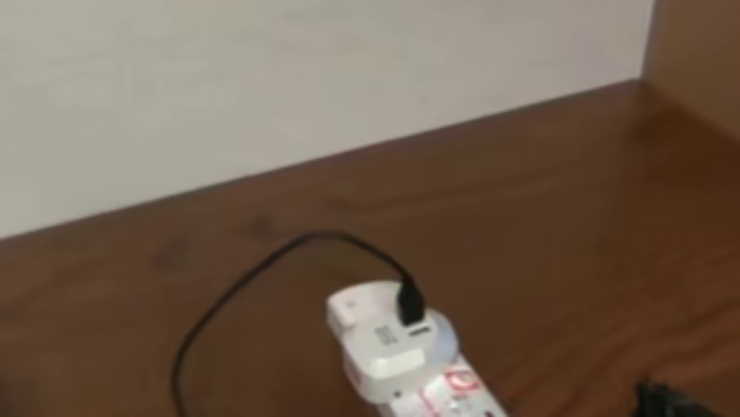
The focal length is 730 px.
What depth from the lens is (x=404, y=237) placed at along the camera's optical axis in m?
0.645

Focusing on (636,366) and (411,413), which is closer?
(411,413)

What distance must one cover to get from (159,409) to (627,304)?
0.354 meters

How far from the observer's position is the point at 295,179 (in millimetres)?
717

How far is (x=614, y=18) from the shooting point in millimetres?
808

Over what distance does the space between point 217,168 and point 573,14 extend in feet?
1.301

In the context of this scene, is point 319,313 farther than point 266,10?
No

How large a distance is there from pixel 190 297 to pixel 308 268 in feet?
0.335

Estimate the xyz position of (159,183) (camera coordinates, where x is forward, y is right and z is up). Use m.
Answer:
(0.671, -0.201, 0.023)

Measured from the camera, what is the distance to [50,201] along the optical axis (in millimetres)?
628

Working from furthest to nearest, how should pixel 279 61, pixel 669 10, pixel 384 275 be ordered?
pixel 669 10
pixel 279 61
pixel 384 275

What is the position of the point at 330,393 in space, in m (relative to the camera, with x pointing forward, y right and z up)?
(0.505, -0.028, -0.128)

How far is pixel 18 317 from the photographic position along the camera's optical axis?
56.1 centimetres

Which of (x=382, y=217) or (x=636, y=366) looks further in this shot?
(x=382, y=217)

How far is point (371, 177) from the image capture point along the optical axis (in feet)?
2.360

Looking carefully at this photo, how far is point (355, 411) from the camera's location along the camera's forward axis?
493 mm

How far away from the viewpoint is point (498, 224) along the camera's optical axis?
2.165 feet

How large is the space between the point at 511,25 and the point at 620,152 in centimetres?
16.2

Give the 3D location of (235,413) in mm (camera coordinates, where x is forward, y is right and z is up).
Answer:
(490, -93, -141)

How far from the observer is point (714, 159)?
0.735m

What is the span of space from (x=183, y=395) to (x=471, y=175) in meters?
0.356

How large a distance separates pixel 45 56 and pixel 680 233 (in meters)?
0.544

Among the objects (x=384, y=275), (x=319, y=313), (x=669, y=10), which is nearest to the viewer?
(x=319, y=313)
